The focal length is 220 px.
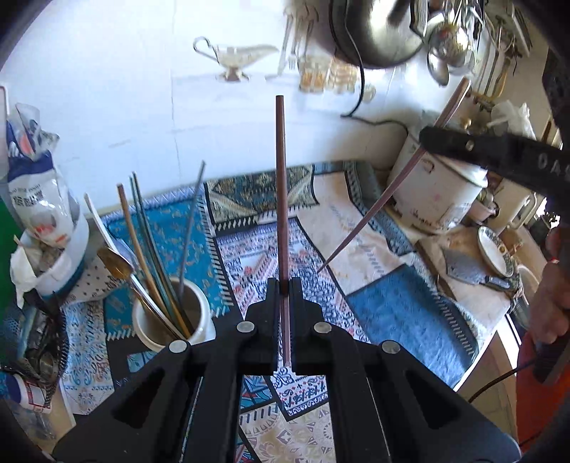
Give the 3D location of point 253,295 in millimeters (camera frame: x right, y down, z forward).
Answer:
(-51, 104, 330)

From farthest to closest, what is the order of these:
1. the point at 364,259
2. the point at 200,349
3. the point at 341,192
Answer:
the point at 341,192, the point at 364,259, the point at 200,349

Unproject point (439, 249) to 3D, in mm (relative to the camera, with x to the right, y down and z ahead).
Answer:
(380, 50, 444)

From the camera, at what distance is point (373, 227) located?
1.580 feet

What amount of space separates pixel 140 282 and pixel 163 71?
0.972 feet

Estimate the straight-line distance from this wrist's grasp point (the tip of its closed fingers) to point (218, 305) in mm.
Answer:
222

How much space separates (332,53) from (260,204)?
0.348m

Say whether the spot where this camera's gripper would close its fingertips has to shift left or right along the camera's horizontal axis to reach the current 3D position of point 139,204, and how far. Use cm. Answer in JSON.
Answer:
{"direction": "left", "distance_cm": 15.5}

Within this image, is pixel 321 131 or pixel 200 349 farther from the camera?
pixel 321 131

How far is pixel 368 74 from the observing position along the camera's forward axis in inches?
13.66

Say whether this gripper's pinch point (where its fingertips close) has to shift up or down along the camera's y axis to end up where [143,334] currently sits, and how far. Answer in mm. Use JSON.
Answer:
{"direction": "down", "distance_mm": 77}

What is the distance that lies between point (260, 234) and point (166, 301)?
8.98 inches

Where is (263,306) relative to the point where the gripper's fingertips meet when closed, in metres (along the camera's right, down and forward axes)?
(-0.009, -0.001, -0.038)

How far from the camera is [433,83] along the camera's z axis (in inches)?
15.81

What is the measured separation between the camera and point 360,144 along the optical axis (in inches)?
19.47

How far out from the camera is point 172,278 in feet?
0.747

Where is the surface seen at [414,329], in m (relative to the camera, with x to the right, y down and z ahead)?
(0.235, 0.184, 0.319)

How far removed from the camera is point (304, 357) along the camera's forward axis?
0.066 m

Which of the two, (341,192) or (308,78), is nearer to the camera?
(308,78)

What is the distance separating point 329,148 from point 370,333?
39.3 cm

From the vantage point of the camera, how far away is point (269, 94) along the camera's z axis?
326 millimetres

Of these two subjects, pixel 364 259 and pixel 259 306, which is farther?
pixel 364 259

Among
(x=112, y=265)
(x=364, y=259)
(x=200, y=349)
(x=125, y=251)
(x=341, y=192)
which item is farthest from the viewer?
(x=341, y=192)

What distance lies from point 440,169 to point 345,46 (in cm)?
31.6

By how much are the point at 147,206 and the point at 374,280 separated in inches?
18.07

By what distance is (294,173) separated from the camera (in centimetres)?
47.0

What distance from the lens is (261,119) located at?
1.183 feet
